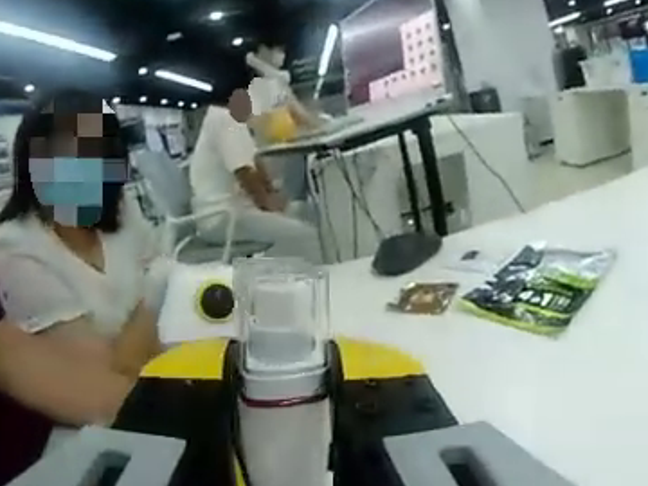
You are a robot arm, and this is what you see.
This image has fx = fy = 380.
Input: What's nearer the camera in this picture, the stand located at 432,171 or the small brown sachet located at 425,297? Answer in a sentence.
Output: Comparing how far the stand located at 432,171 and the small brown sachet located at 425,297 are from the camera, the nearer is the small brown sachet.
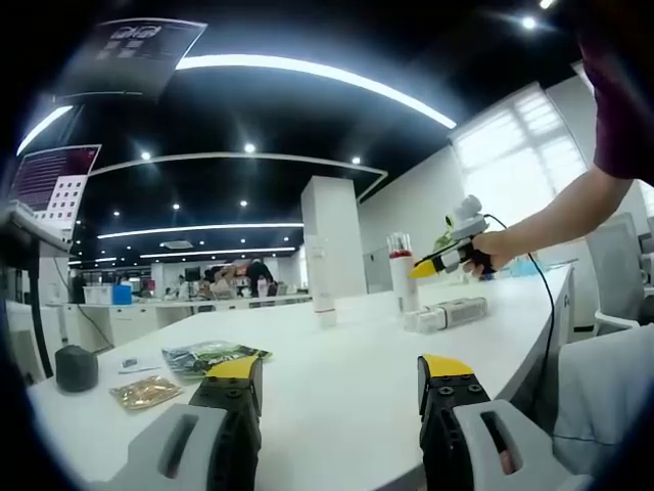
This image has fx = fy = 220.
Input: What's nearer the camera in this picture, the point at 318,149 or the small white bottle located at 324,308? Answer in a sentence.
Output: Comparing how far the point at 318,149 and the small white bottle located at 324,308 are from the camera, the nearer is the small white bottle located at 324,308.
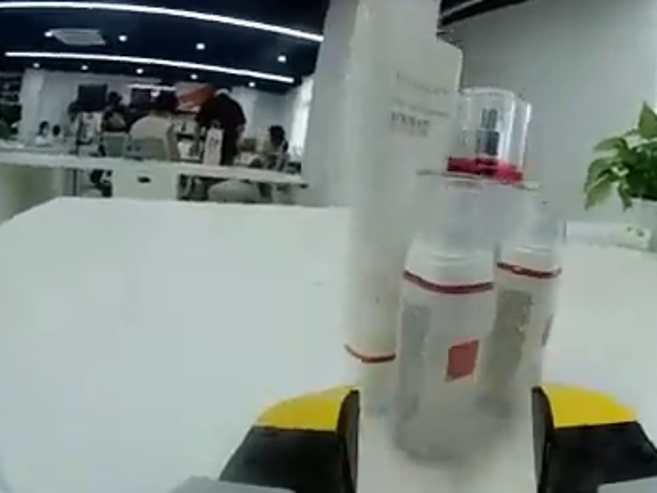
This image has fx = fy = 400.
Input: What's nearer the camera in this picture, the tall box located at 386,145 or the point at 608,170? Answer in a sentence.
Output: Comparing how far the tall box located at 386,145 and the point at 608,170 are from the camera, the nearer is the tall box located at 386,145.
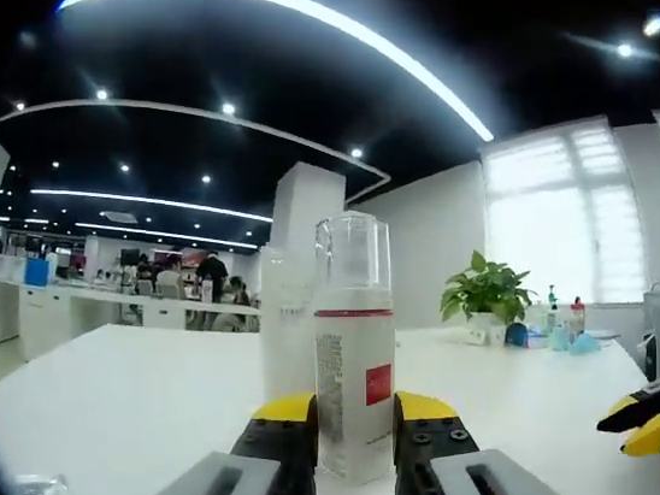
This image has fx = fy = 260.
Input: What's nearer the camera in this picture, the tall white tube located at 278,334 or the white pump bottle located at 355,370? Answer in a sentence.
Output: Comparing how far the tall white tube located at 278,334 and the white pump bottle located at 355,370 are from the camera, the nearer is the white pump bottle.
